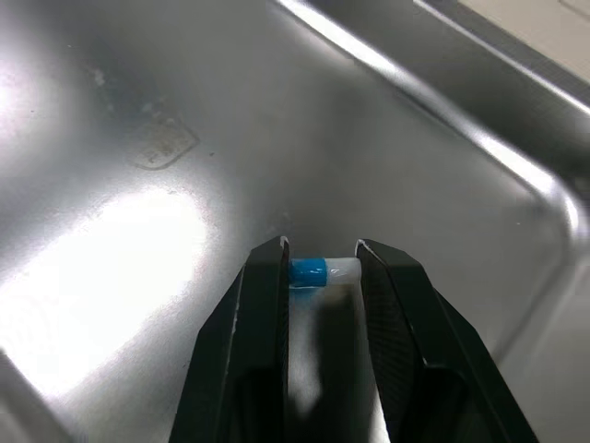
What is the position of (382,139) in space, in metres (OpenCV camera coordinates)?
(0.034, -0.032, 0.137)

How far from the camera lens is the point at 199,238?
0.112 metres

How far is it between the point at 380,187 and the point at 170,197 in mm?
72

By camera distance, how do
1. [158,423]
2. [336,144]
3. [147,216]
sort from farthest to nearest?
[336,144] > [147,216] > [158,423]

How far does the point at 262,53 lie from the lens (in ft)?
0.486

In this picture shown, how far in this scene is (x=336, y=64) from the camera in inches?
5.92

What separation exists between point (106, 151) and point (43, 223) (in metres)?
0.030

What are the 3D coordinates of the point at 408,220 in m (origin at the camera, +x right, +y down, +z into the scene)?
(0.040, -0.001, 0.124)

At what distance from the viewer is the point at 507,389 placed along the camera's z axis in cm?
5.8

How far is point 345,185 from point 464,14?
0.266ft

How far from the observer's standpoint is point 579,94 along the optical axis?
12.0cm

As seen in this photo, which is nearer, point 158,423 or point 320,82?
point 158,423

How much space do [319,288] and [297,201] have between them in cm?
3.0

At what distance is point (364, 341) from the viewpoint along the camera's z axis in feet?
0.343

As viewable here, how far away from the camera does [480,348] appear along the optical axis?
0.062m

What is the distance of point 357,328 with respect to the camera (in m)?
0.106

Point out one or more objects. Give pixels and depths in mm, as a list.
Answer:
- blue-white capsule (323, 269): 96 mm

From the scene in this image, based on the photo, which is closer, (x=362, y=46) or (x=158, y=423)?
(x=158, y=423)
